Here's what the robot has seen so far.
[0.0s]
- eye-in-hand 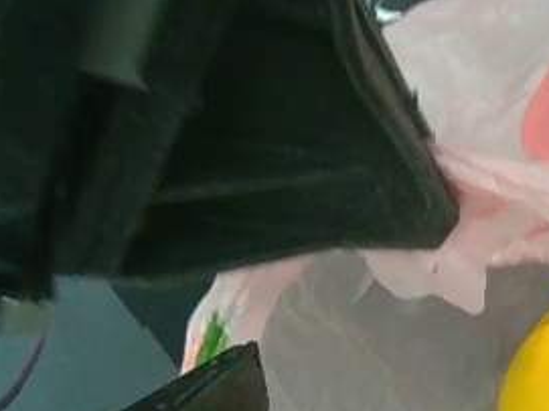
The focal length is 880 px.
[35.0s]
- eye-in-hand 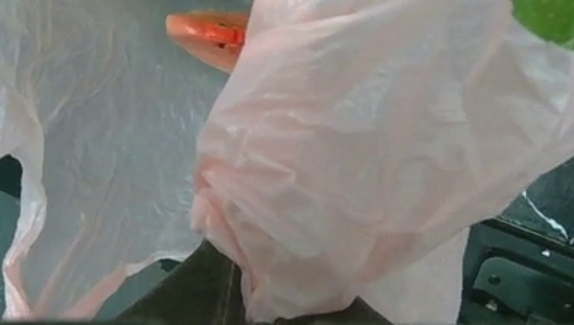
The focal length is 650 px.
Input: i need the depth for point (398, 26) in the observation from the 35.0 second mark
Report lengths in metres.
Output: 0.11 m
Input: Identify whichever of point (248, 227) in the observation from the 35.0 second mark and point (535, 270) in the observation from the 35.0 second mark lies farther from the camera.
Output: point (535, 270) in the observation from the 35.0 second mark
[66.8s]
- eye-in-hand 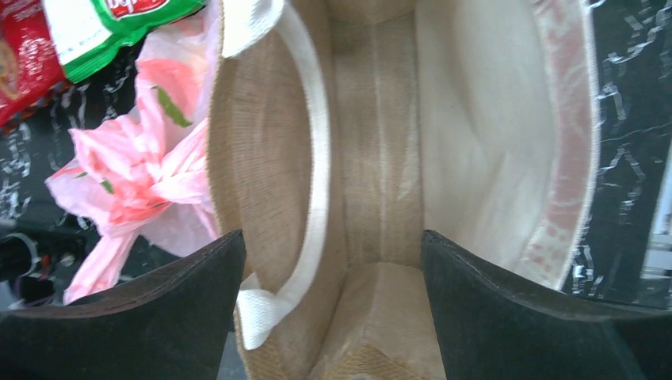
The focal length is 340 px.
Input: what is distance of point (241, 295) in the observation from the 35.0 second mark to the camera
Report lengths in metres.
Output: 0.09 m
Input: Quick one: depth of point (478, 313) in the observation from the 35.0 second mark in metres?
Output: 0.38 m
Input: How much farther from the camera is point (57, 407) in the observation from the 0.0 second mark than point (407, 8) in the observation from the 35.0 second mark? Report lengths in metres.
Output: 0.53 m
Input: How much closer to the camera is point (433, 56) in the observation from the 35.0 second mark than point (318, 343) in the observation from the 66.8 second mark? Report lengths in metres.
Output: 0.16 m
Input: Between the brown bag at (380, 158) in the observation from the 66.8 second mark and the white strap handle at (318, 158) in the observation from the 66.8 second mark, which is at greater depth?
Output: the brown bag
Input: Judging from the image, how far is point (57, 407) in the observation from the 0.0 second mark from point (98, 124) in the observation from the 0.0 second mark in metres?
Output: 0.53 m
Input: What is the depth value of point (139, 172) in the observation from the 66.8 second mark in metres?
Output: 0.26 m
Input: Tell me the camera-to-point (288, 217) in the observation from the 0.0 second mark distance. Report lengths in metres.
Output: 0.18 m
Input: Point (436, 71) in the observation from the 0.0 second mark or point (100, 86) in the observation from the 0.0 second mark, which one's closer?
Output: point (100, 86) in the observation from the 0.0 second mark
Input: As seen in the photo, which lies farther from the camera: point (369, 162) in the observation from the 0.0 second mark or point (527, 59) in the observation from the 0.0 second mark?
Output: point (527, 59) in the observation from the 0.0 second mark
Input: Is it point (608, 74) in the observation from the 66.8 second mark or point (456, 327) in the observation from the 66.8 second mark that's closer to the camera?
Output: point (456, 327) in the observation from the 66.8 second mark
